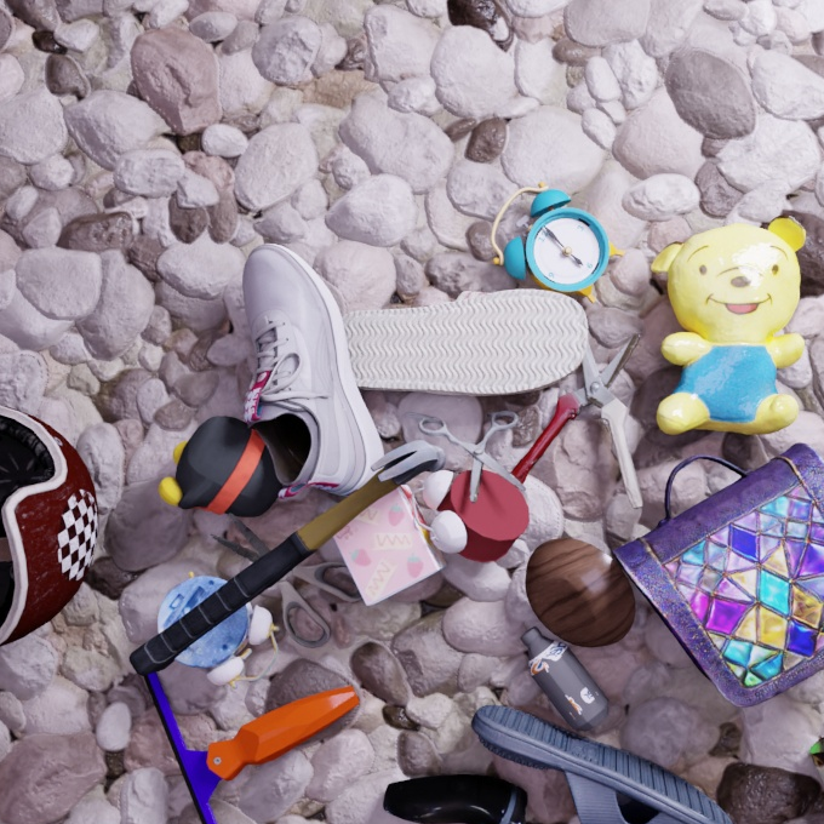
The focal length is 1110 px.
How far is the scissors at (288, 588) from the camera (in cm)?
110.1
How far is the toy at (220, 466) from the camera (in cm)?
109.6
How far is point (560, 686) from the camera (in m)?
1.065
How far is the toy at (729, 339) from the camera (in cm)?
108.7
